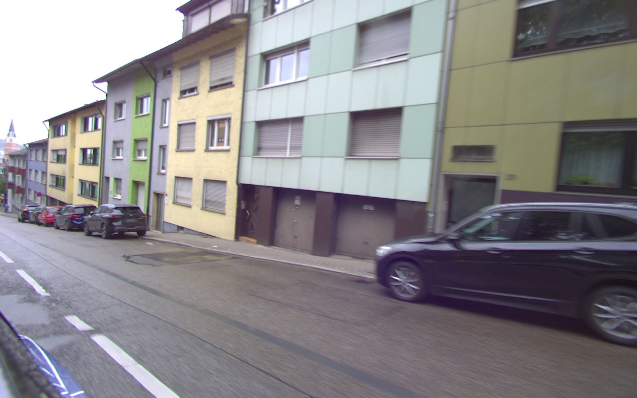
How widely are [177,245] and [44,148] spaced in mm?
41144

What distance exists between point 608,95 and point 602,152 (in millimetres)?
1101

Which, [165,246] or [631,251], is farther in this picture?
[165,246]

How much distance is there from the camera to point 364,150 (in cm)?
986

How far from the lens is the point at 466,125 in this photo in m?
7.80

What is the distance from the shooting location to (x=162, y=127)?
18.8m

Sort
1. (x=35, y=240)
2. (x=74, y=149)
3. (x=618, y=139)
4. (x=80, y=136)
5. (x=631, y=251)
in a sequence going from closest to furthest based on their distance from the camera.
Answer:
(x=631, y=251) → (x=618, y=139) → (x=35, y=240) → (x=80, y=136) → (x=74, y=149)

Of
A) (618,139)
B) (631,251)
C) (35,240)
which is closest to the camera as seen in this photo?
(631,251)

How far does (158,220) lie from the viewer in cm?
1950

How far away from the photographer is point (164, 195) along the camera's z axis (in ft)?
60.6

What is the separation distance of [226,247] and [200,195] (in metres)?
4.50

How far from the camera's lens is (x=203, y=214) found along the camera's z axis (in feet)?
51.2

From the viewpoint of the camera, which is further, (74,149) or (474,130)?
(74,149)

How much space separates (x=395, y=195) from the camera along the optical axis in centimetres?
895

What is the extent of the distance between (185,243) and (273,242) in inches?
144

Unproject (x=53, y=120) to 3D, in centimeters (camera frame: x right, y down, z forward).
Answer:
(-2830, -823, 3602)

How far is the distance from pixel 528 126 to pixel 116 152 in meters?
26.0

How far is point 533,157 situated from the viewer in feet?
22.6

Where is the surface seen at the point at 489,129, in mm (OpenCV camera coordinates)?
(3955, -1493, 7448)

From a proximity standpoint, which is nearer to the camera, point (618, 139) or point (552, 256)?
point (552, 256)

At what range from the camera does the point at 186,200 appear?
1694 cm

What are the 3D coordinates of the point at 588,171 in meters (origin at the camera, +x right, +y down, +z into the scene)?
(5.55, -0.52, 6.69)

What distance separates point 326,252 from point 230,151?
6577mm
